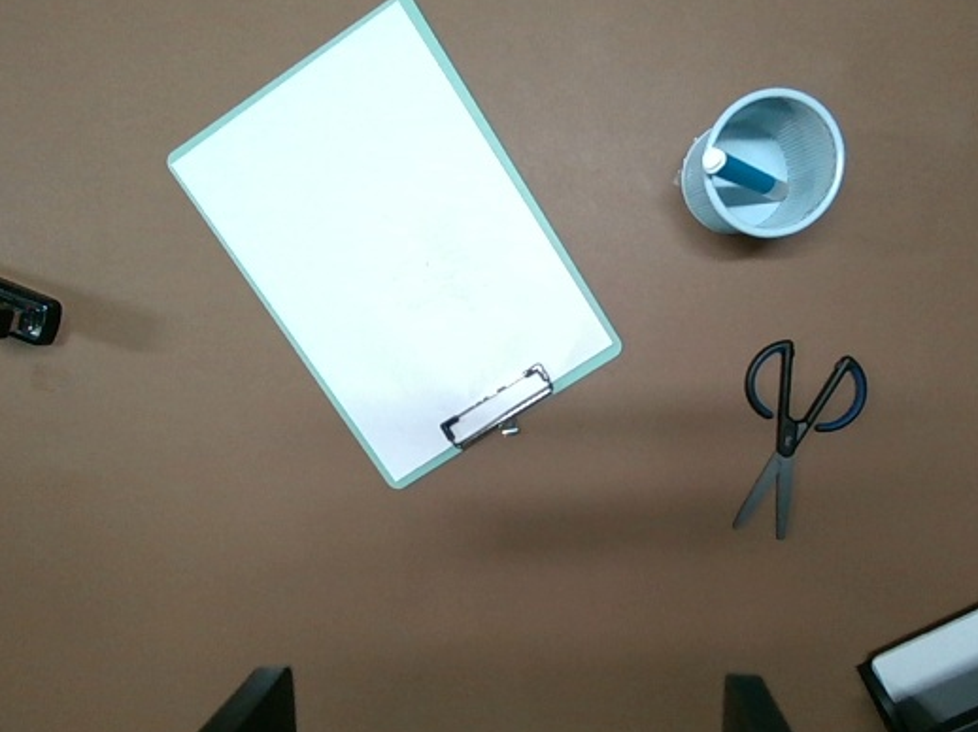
1. Quick one: lateral offset from the jaws to the marker @ x=744, y=174? Round it. Tell me briefly.
Something like 13 centimetres to the right.
2. After a 20 centimetres push forward along its pointing axis, is the end effector still shy of the marker @ x=744, y=174?
yes
3. In the end effector's frame, where vertically is the marker @ x=744, y=174 compared with the gripper's line of pointing? Round it. Tell me briefly.
19 centimetres up in the tool frame.
